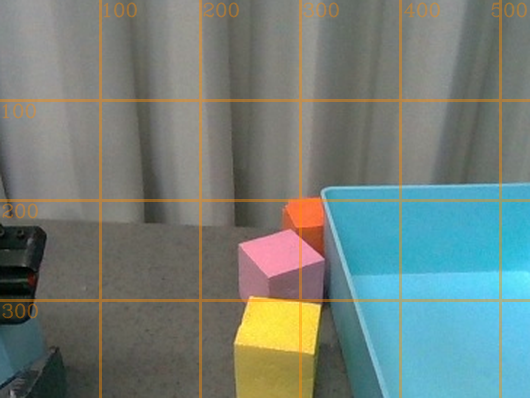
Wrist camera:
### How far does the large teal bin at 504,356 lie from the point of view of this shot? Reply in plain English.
In this image, the depth of the large teal bin at 504,356 is roughly 0.495 m.

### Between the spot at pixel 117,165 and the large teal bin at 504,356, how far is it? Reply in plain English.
The large teal bin at 504,356 and the spot at pixel 117,165 are 0.446 m apart.

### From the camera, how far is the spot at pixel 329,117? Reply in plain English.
Seen from the camera, the spot at pixel 329,117 lies at a depth of 0.662 m.

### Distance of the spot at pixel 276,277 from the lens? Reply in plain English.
The spot at pixel 276,277 lies at roughly 0.496 m from the camera.

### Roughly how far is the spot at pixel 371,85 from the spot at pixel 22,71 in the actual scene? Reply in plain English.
From the spot at pixel 371,85 to the spot at pixel 22,71 it is 0.391 m.

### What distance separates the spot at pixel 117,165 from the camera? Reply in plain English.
The distance between the camera and the spot at pixel 117,165 comes out to 0.663 m.

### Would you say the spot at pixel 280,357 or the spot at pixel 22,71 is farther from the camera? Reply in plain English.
Between the spot at pixel 280,357 and the spot at pixel 22,71, the greater distance from the camera belongs to the spot at pixel 22,71.

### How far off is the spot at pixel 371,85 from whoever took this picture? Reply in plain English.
The distance from the camera to the spot at pixel 371,85 is 0.678 m.

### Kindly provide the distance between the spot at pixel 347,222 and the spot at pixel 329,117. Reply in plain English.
The estimated distance from the spot at pixel 329,117 to the spot at pixel 347,222 is 0.147 m.

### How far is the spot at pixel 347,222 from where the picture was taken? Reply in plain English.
By my estimate, the spot at pixel 347,222 is 0.570 m from the camera.

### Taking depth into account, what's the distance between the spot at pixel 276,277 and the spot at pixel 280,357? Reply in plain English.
The Euclidean distance from the spot at pixel 276,277 to the spot at pixel 280,357 measures 0.096 m.

